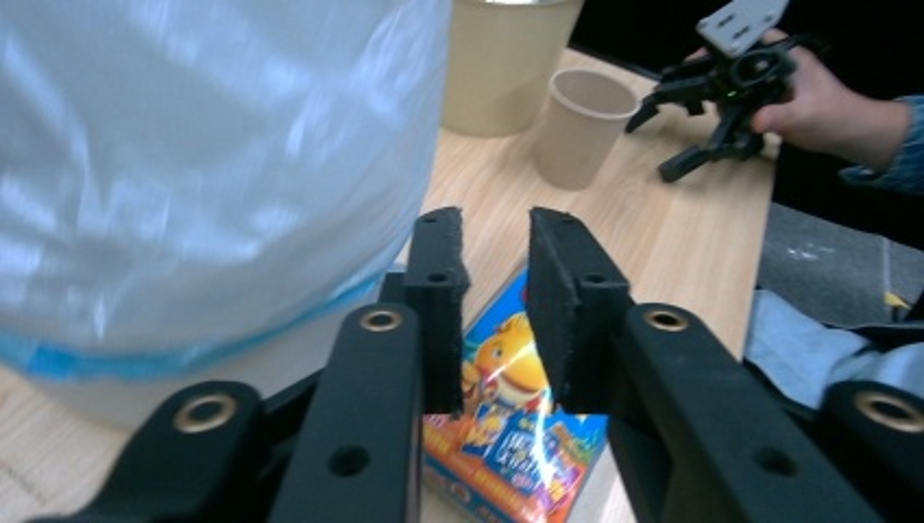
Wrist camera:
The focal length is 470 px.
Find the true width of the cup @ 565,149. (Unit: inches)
2.4 inches
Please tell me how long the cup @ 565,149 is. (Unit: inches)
3.9 inches
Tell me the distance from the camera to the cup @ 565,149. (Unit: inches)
15.3 inches
